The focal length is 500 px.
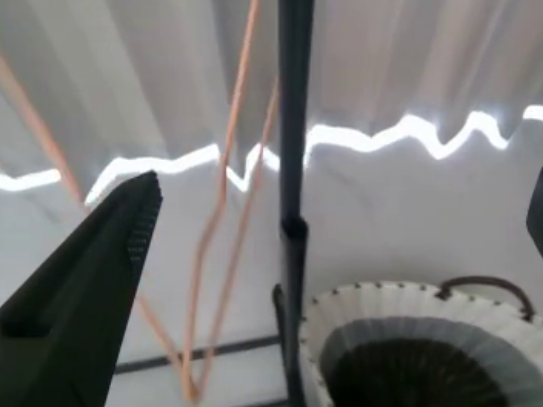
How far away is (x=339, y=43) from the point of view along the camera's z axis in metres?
1.072

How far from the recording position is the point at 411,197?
1315mm

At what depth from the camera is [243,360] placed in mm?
1144

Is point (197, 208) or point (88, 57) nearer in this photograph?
point (88, 57)

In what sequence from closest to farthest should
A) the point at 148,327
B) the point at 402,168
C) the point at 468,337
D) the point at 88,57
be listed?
the point at 468,337 < the point at 88,57 < the point at 148,327 < the point at 402,168

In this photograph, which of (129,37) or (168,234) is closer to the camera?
(129,37)

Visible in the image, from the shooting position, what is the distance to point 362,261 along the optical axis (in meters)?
1.249

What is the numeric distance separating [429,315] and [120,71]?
787 millimetres

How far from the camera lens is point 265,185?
53.03 inches

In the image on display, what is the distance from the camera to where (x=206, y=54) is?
3.392 feet

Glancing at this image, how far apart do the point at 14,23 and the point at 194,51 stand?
1.071 ft

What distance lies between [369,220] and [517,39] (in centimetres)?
56.0

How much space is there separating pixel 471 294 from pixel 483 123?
760 mm

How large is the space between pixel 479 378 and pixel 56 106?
105.9 cm

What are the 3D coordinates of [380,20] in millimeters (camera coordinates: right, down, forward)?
(231, -387, 1026)

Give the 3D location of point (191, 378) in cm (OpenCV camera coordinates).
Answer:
(-17.7, 39.3, 113.4)

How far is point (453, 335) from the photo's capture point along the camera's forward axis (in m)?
0.917

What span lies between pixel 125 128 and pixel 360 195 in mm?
622

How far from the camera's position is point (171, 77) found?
1100 mm

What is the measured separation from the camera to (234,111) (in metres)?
1.139

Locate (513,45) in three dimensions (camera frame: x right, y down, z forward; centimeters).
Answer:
(56.5, -37.1, 111.2)

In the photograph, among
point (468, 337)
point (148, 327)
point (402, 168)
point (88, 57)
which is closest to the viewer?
point (468, 337)

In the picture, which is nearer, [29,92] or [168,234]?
[29,92]
